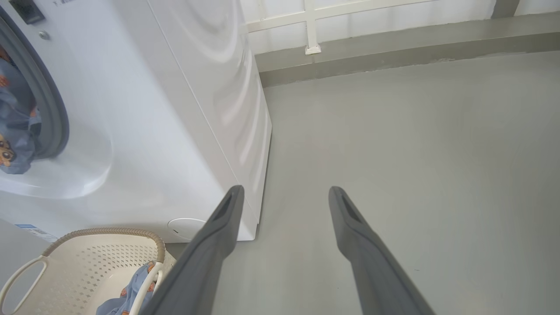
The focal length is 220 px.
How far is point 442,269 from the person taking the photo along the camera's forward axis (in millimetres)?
383

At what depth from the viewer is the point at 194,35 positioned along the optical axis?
28.2 cm

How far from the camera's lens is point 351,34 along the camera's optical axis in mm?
1071

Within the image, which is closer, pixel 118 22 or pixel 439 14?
pixel 118 22

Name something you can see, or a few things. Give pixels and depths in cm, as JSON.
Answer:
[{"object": "round cover", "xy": [185, 227], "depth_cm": 43.6}, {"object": "low grey ledge", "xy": [393, 48], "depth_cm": 88.3}]

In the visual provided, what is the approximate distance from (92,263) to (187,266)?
59.4 centimetres

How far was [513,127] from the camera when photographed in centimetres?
56.6

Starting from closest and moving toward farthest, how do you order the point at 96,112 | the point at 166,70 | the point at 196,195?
the point at 166,70, the point at 96,112, the point at 196,195

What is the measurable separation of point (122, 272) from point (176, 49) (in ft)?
1.731

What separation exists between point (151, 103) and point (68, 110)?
0.138 meters

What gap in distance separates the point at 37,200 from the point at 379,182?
73.0cm

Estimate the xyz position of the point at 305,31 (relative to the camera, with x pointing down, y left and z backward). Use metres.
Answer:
(-0.665, -0.124, -0.992)

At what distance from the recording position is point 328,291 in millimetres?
398

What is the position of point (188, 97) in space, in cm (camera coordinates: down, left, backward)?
(-9.3, 11.1, -26.1)

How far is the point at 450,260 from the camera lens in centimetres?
39.0

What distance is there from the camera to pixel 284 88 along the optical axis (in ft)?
3.200

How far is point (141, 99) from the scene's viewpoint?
0.738ft

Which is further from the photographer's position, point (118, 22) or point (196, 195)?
point (196, 195)
